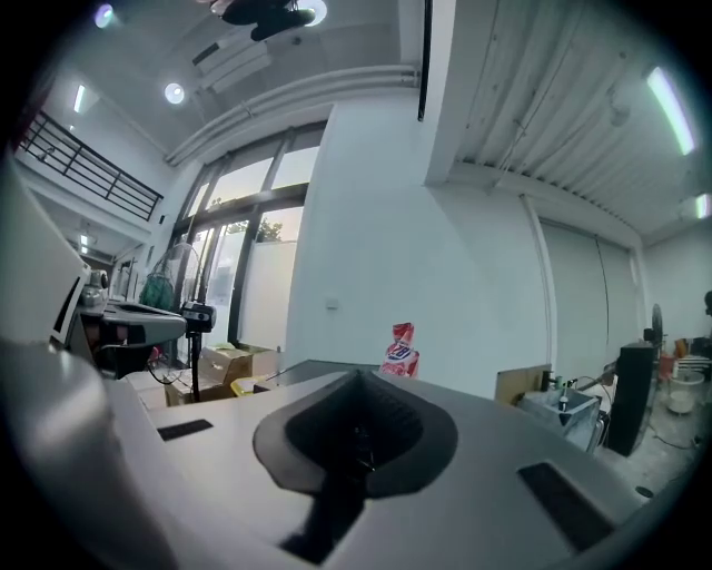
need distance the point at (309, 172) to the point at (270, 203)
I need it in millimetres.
Around 736 mm.
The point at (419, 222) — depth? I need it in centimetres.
Around 142 cm.
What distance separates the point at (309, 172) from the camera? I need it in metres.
Around 2.16 m.
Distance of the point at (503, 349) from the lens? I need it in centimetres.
Around 112 cm.
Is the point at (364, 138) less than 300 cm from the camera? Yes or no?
Yes.
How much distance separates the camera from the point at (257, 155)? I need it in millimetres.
Around 2537 mm.
